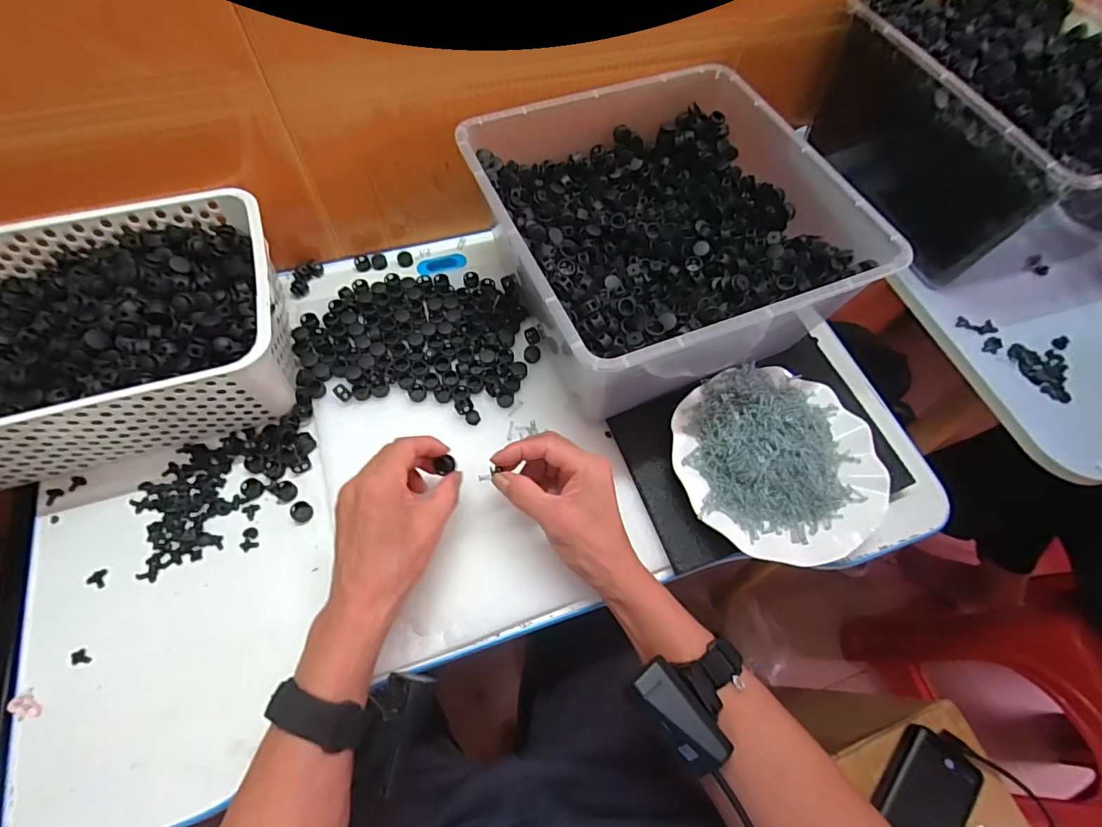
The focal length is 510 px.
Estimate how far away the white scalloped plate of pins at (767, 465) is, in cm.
46.4
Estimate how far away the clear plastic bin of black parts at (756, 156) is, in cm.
49.7
